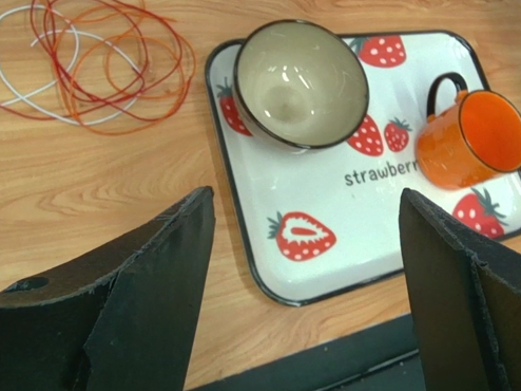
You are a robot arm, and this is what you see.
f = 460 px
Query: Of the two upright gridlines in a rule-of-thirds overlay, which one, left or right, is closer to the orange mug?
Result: right
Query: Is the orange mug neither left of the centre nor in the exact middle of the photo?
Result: yes
